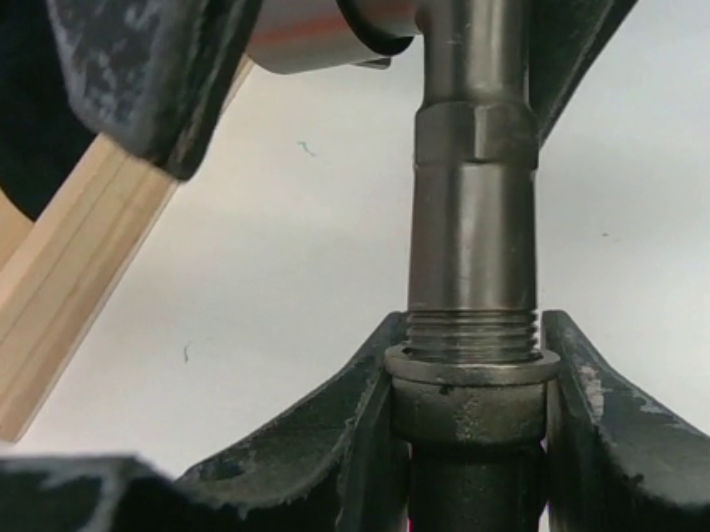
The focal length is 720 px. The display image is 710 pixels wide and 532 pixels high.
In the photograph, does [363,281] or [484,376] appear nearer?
[484,376]

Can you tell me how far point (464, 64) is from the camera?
4.03 inches

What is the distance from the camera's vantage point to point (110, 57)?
6.4 centimetres

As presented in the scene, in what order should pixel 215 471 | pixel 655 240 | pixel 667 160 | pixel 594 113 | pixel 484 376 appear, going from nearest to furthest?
pixel 215 471, pixel 484 376, pixel 655 240, pixel 667 160, pixel 594 113

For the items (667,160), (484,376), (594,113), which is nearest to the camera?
(484,376)

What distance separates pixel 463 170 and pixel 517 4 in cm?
2.7

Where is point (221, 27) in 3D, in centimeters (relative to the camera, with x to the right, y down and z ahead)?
(-1.1, -2.0, 6.4)

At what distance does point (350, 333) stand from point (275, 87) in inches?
7.74

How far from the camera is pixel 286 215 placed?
411 millimetres

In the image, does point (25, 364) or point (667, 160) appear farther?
point (25, 364)

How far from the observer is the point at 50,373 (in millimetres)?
396

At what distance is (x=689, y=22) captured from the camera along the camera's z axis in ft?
1.289

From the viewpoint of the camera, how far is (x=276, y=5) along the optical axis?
0.398 ft

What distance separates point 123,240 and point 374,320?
0.157 metres

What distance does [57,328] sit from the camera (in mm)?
394

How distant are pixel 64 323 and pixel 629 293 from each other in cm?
28.3

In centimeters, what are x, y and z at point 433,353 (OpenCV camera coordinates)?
(1.2, 1.3, 10.4)

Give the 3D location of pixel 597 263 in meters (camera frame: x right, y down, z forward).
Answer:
(0.116, -0.001, 0.330)

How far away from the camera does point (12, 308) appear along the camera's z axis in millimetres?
370

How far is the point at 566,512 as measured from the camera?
0.091 meters

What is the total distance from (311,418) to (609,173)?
11.85 inches

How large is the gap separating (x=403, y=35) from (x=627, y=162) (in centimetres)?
27.3

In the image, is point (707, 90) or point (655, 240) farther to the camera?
point (707, 90)
